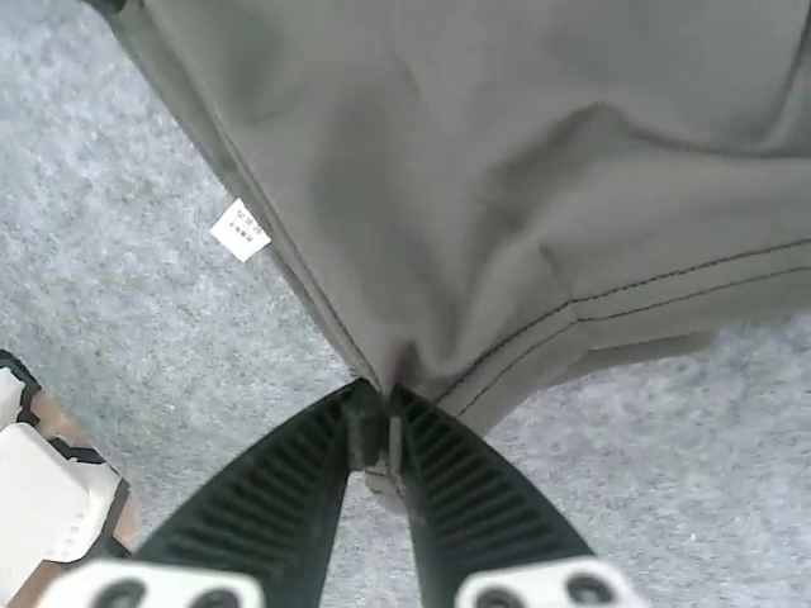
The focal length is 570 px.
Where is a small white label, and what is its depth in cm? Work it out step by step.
Pixel: (238, 228)
Endpoints: (223, 214), (259, 250)
Apparent size = √((259 − 223)² + (250 − 214)²) = 51 px
Physical size ≈ 1.5 cm
Depth = focal length × physical size / apparent size = 570 × 1.5 / 51 = 16.8 cm
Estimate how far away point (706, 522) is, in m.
0.22
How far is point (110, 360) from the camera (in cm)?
21.3
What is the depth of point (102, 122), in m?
0.17
